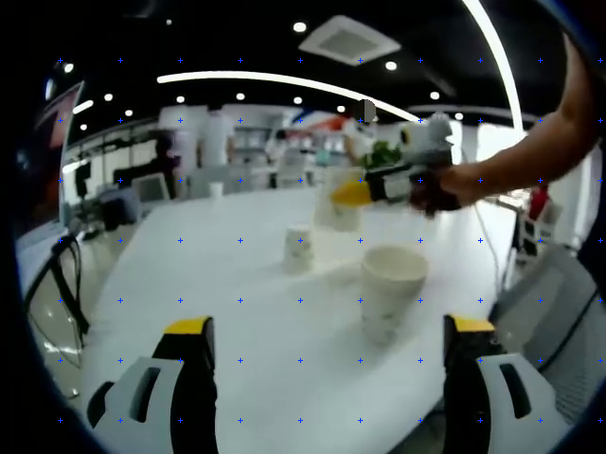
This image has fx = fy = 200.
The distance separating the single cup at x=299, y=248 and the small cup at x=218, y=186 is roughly 76cm.
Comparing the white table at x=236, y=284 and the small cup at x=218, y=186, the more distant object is the small cup.
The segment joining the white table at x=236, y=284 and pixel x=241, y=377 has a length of 18cm.
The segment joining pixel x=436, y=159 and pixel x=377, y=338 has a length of 24cm.
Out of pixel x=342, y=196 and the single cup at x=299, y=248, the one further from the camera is the single cup at x=299, y=248.
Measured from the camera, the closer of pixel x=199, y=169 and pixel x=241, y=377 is pixel x=241, y=377.
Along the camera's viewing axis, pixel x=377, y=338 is 21cm out.
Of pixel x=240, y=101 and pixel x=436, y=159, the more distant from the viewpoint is pixel x=240, y=101.
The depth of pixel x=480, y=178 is 22cm.
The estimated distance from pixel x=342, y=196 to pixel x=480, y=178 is 21cm.
